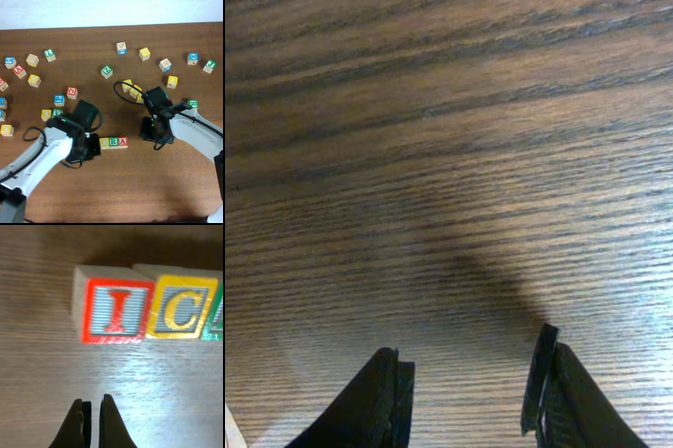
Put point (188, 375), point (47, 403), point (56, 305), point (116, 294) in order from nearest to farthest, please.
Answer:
point (116, 294), point (56, 305), point (47, 403), point (188, 375)

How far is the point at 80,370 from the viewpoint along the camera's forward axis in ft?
0.452

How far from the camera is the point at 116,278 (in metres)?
0.085

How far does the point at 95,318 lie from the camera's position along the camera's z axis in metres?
0.091

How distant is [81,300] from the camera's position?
0.092m

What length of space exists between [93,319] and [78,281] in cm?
2.3

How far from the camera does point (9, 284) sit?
10.2 cm

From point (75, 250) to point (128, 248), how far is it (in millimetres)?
28

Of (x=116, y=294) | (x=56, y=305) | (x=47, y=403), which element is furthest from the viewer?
(x=47, y=403)

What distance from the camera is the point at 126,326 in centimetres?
9.7

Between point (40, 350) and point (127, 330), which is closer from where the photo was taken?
point (127, 330)

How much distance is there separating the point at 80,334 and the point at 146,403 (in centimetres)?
10.0

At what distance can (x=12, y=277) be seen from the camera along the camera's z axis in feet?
0.329

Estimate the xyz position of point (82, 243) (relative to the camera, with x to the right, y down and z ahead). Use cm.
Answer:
(-1.4, -4.6, 10.3)

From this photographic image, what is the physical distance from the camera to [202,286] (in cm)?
9.9

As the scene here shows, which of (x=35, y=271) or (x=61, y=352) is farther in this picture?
(x=61, y=352)

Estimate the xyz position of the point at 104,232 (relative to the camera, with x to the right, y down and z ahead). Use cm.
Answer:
(-0.4, -5.1, 10.4)

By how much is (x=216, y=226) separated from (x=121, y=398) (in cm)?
12.2

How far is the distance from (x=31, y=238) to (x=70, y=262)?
2.1 centimetres

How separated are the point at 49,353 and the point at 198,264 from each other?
0.100 meters

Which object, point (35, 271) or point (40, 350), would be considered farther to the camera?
point (40, 350)

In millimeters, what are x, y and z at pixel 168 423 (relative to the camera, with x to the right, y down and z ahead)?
(47, 74, 188)

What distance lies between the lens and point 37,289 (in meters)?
0.107
